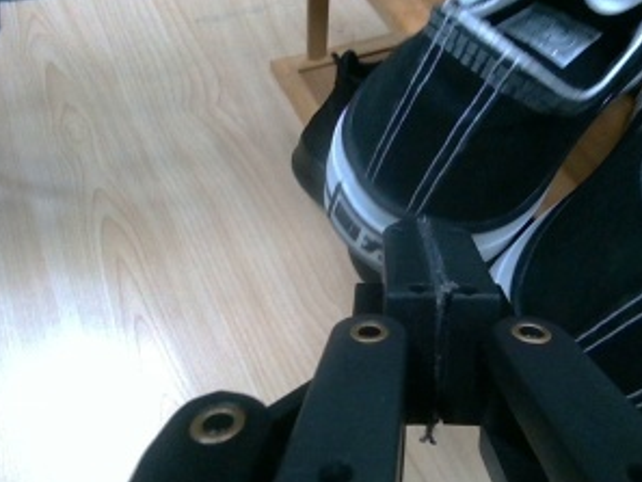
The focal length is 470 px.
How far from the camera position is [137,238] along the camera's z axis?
37.7 cm

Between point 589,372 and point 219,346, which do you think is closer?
point 589,372

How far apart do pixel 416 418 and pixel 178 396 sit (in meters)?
0.275

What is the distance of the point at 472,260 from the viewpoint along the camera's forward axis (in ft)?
0.294

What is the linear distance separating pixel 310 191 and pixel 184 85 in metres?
0.180

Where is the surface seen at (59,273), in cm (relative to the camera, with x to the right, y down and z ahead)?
(-18.7, 2.3, 36.1)

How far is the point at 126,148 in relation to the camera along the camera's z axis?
41.7 cm

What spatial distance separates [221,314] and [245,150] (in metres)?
0.151

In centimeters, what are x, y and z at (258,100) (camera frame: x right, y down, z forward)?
(-5.8, -13.2, 45.1)

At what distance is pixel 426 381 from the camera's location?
3.22 inches

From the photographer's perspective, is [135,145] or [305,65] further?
[305,65]

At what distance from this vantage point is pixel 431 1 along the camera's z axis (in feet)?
0.774

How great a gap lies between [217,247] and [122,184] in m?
0.098

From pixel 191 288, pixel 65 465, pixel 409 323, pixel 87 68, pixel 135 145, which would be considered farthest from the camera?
pixel 87 68

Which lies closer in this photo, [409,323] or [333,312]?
[409,323]

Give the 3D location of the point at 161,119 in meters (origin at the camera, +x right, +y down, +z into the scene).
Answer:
(-0.140, -0.108, 0.434)

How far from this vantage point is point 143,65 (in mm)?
464

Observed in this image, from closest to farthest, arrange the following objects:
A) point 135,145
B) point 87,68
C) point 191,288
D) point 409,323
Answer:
point 409,323 < point 191,288 < point 135,145 < point 87,68

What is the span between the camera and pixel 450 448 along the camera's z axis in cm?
31.0

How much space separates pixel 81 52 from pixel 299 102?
0.698ft

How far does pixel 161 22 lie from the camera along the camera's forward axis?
49.4cm

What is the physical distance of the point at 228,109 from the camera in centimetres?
44.3

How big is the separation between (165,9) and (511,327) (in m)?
0.536
